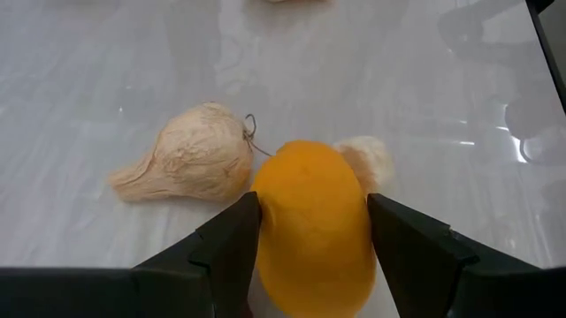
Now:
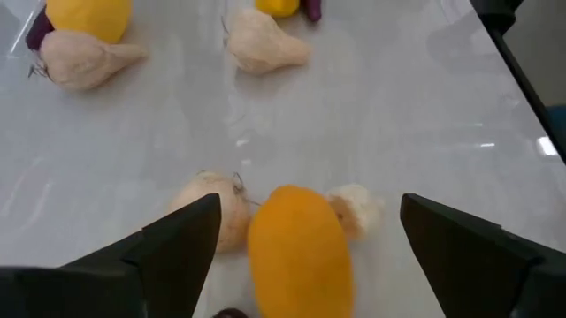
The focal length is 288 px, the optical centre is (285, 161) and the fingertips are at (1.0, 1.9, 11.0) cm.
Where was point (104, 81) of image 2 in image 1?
out of view
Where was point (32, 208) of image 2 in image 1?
out of view
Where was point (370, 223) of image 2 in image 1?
[386, 178]
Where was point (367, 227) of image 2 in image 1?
[382, 183]
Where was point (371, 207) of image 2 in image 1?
[388, 161]
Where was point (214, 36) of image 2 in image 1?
out of view
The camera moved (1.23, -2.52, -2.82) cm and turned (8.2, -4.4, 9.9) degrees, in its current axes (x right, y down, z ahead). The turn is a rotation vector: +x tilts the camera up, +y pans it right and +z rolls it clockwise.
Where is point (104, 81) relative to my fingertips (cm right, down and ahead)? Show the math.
Match in image 1: out of view, so can't triangulate
Estimated depth: about 22.6 cm
Right of the camera: about -14.4 cm
Down from the camera: about -6.4 cm
Offset = (right, down, depth) - fingertips = (-14.4, -6.4, 22.6) - (1.0, 1.9, 11.0) = (-15.4, -8.3, 11.6) cm
Would the fingertips close on that exact spot? no
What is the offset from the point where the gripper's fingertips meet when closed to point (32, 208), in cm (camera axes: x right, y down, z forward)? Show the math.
Match in image 1: out of view, so can't triangulate
Estimated depth: about 17.8 cm
Right of the camera: about -15.9 cm
Down from the camera: about 2.9 cm
Offset = (right, down, depth) - fingertips = (-15.9, 2.9, 17.8) - (1.0, 1.9, 11.0) = (-16.9, 1.0, 6.8) cm
Would the fingertips close on that exact spot? no
